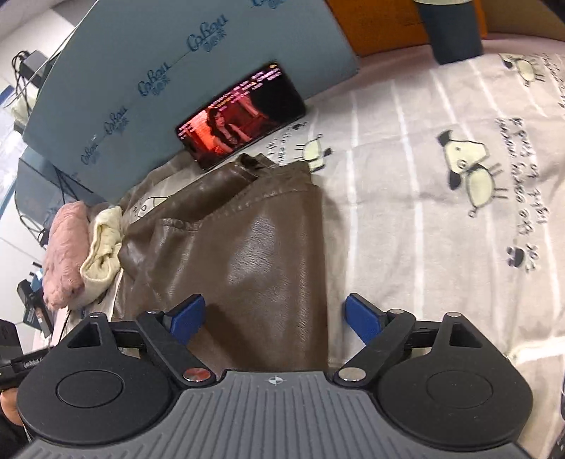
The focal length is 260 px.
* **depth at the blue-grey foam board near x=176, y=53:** 222 mm.
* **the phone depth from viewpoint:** 278 mm.
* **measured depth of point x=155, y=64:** 230 mm.
